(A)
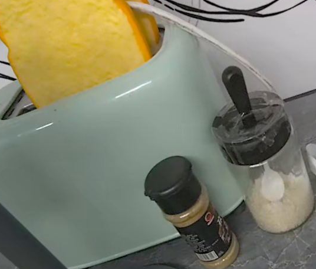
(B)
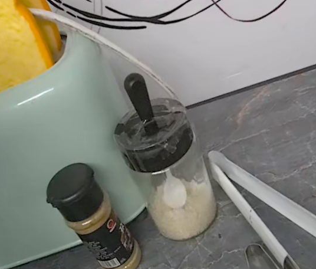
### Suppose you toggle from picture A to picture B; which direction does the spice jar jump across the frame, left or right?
left

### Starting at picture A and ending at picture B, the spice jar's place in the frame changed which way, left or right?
left

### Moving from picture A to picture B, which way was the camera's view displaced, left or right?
right

